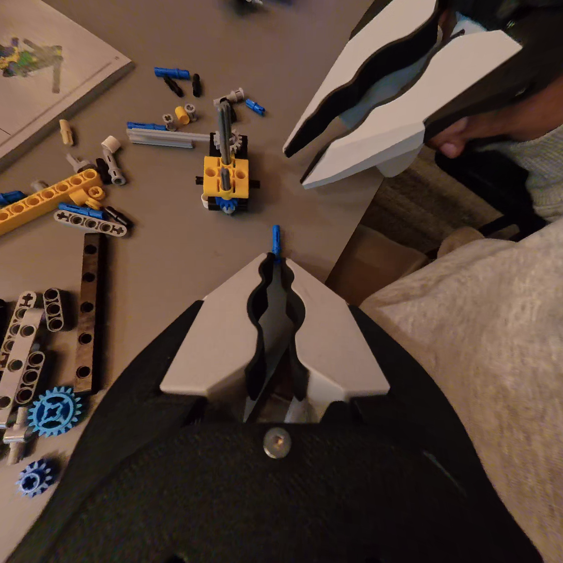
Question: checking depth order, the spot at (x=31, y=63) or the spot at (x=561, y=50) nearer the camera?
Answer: spot at (x=561, y=50)

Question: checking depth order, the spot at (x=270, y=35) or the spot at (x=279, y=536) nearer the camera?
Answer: spot at (x=279, y=536)

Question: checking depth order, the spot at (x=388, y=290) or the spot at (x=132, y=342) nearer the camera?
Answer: spot at (x=132, y=342)

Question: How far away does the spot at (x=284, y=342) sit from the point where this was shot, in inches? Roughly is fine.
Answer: 6

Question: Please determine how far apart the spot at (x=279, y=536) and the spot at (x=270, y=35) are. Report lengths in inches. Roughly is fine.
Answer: 12

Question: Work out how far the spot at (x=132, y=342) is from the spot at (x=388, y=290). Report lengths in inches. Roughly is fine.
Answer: 6

